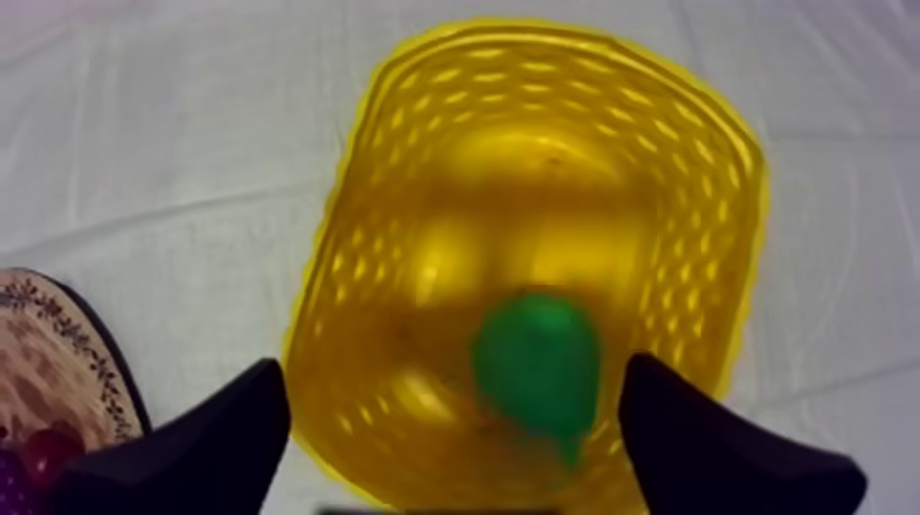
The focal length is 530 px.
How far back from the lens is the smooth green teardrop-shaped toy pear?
~246mm
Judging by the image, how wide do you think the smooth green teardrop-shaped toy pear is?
~72mm
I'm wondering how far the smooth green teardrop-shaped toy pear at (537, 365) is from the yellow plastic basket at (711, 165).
~128mm
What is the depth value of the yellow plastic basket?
~236mm
